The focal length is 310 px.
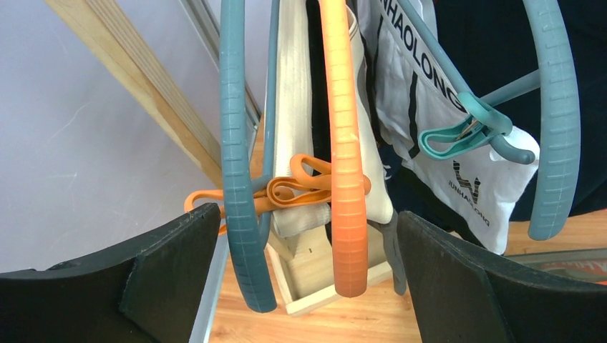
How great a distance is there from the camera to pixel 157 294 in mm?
90

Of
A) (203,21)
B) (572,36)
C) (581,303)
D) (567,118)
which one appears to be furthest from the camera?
(203,21)

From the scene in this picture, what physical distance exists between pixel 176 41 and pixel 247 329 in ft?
1.600

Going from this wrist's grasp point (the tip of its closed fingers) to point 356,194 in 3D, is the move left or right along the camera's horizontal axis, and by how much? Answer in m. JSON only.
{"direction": "right", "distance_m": 0.020}

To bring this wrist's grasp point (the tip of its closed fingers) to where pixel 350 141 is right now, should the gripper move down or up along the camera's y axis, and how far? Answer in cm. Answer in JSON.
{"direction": "up", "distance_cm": 3.1}

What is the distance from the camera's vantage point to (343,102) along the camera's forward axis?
4.73 inches

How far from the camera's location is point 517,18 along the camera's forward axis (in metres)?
0.349

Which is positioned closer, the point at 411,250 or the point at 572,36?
the point at 411,250

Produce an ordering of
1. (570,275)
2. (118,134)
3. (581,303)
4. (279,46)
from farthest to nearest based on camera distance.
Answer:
1. (570,275)
2. (118,134)
3. (279,46)
4. (581,303)

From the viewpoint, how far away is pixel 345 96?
0.394 ft

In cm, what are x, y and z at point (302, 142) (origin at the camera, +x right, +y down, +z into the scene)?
(-0.4, -2.2, 20.7)

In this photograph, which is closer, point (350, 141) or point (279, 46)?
point (350, 141)

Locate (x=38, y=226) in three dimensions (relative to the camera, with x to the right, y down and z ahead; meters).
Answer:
(-0.259, 0.050, 0.291)

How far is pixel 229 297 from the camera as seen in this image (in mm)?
548

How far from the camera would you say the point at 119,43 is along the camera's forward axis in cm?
17.4

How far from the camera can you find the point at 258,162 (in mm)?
691

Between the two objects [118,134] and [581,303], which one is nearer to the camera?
[581,303]

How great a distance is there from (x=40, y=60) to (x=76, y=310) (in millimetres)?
344

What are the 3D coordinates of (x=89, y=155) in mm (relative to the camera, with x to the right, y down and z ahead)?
(-247, -22, 343)

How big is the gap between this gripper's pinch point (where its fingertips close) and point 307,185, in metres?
0.026

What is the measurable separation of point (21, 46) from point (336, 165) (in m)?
0.332

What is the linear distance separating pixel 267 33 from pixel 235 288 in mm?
484

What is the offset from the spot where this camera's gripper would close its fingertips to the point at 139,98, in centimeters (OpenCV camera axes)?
(-11.1, -6.9, 5.4)

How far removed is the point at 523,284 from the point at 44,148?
38.5cm

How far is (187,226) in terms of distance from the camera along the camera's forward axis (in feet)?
0.370

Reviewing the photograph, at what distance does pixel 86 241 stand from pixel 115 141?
12.2 centimetres

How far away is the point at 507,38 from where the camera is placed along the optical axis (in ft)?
1.221
